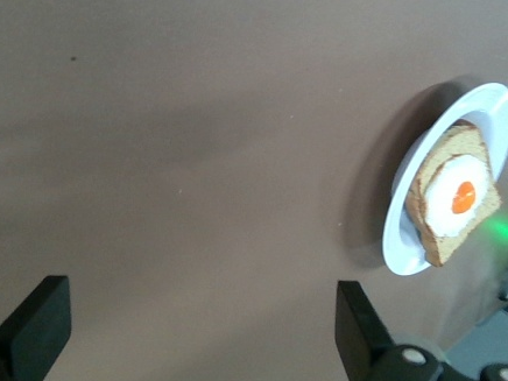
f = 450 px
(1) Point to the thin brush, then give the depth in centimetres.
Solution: Thin brush not found
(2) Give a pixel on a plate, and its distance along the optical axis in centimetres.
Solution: (491, 100), 44 centimetres
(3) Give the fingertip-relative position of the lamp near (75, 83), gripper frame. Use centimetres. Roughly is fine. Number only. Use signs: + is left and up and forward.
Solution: Not in this picture
